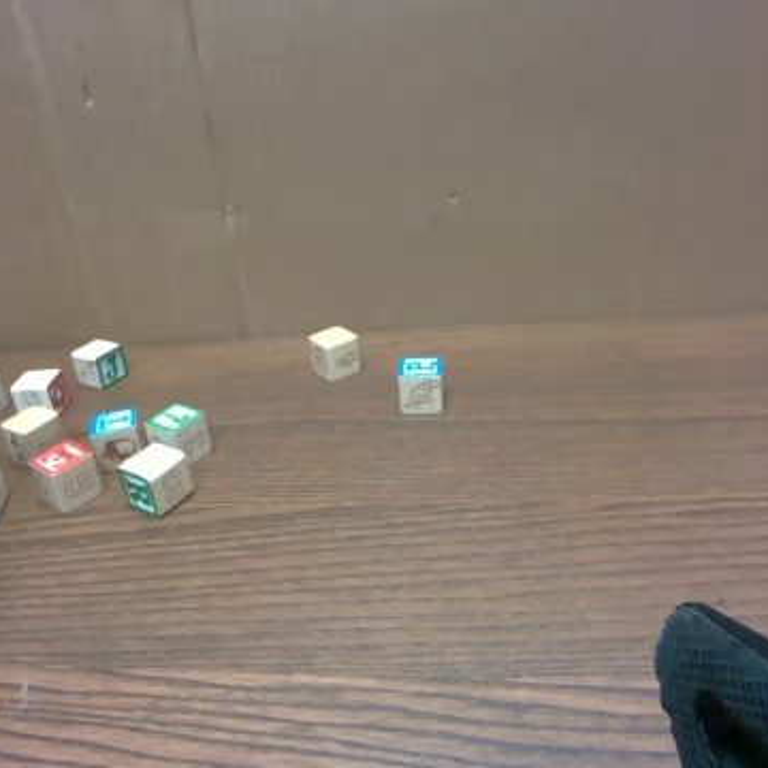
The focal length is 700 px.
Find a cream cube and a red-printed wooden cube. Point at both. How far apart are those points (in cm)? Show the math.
Cream cube: at (156, 476), depth ≈ 40.7 cm
Red-printed wooden cube: at (67, 468), depth ≈ 42.6 cm
Gap across the image ≈ 6.0 cm
Depth gap = 42.6 - 40.7 = 1.9 cm
Distance = √(gap across the image² + depth gap²) = √(6.0² + 1.9²) = 6.3 cm
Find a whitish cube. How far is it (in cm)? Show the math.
Location: (423, 370)
Edge pixels: (421, 357), (421, 412)
Span in the image = 412 - 357 = 55 px
Actual span ≈ 3.9 cm
Depth = focal length × actual span / span in the image = 700 × 3.9 / 55 = 49.6 cm
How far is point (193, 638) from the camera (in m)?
0.327
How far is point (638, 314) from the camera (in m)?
0.590
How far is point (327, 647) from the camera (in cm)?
31.4
